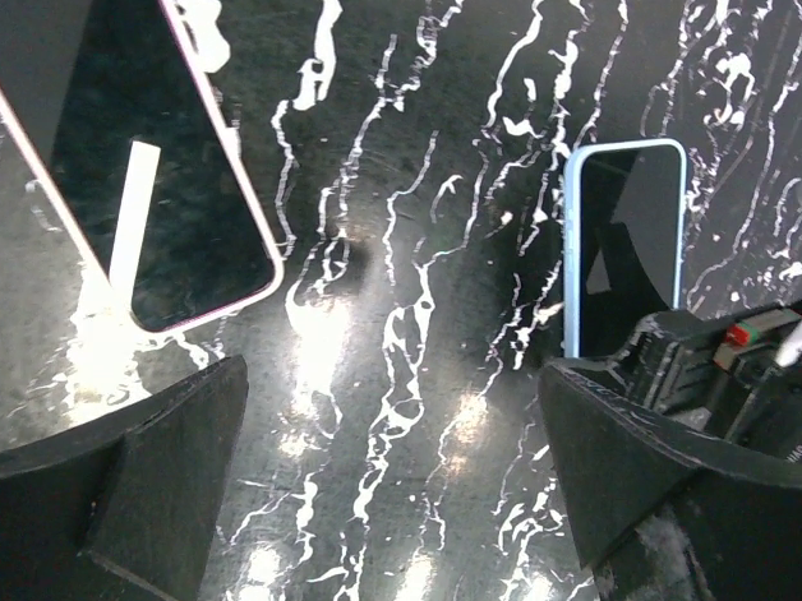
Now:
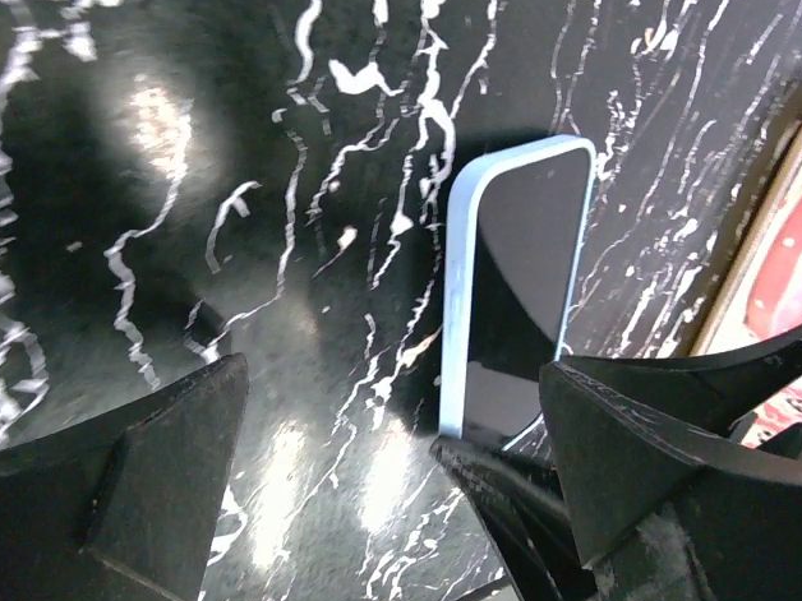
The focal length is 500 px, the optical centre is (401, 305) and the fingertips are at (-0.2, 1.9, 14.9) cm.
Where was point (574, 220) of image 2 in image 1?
[671, 212]
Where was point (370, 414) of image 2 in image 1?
[513, 354]
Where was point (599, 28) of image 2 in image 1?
[675, 108]
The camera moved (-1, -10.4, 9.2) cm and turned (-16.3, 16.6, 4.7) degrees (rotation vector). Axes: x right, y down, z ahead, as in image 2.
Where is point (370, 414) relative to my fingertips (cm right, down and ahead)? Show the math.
Same point in image 1: (513, 354)
Lens distortion: small
Without the rotation = (513, 354) rotated by (16.3, -16.6, -4.7) degrees = (364, 207)
Disparity in y = 207 - 414 = -207 px
Pixels from centre = 207 - 305 = -98 px
Depth = (focal length * move down - pixels from centre * move ahead) / disparity = (500 * (-10.4) - (-98) * 9.2) / (-207) = (-5200 - (-901.6)) / (-207) = -4298.4 / (-207) = 20.8 cm
Right of the camera = (x - centre x) * depth / focal length = (370 - 401) * 20.8 / 500 = -1.3 cm
Down from the camera = (y - centre y) * depth / focal length = (414 - 305) * 20.8 / 500 = 4.5 cm
Offset = (right, down, depth) - fingertips = (-1.3, 4.5, 20.8) - (-0.2, 1.9, 14.9) = (-1.1, 2.6, 5.9) cm
Between the fingers? no
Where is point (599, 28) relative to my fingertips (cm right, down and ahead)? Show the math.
Same point in image 1: (675, 108)
Lens distortion: small
Without the rotation = (675, 108) rotated by (16.3, -16.6, -4.7) degrees = (514, -66)
Disparity in y = -66 - 28 = -94 px
Pixels from centre = -66 - 305 = -371 px
Depth = (focal length * move down - pixels from centre * move ahead) / disparity = (500 * (-10.4) - (-371) * 9.2) / (-94) = (-5200 - (-3413.2)) / (-94) = -1786.8 / (-94) = 19.0 cm
Right of the camera ~ 7.6 cm
Down from the camera ~ -10.7 cm
Offset = (right, down, depth) - fingertips = (7.6, -10.7, 19.0) - (-0.2, 1.9, 14.9) = (7.8, -12.6, 4.1) cm
Between the fingers? no
